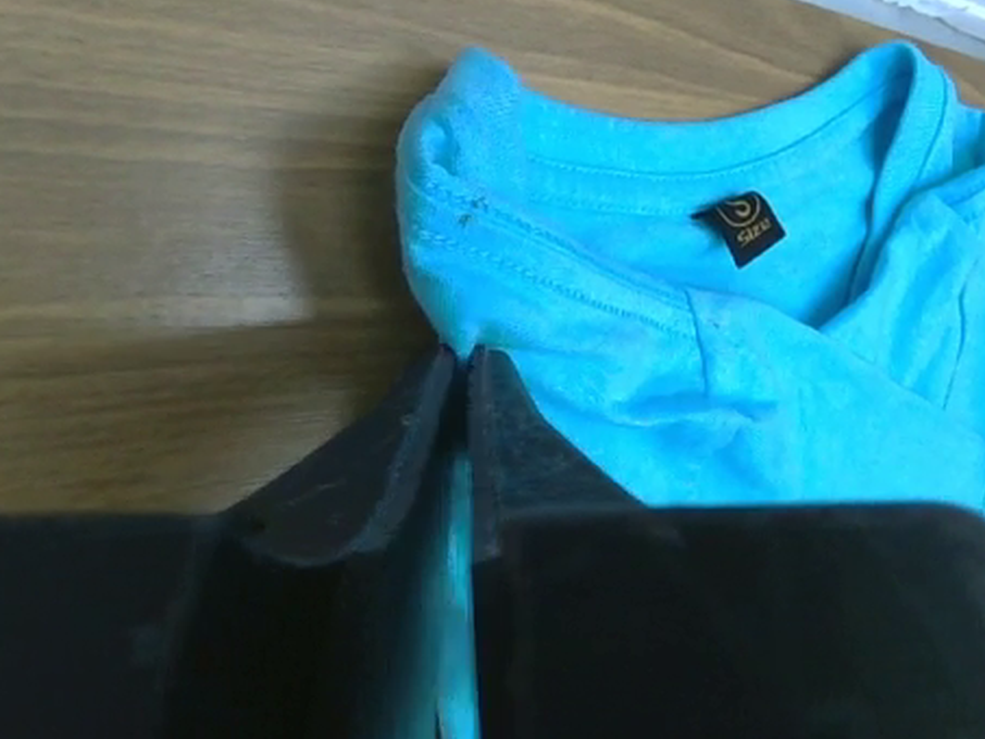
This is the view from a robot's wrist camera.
Prompt: Name the horizontal side of the t-shirt at (x=744, y=305), as seen in the picture, where the gripper is.
A: right
B: left
Response: B: left

Prompt: Quick one: is the gripper right or left of the small dark label in the frame?
A: right
B: left
Response: B: left

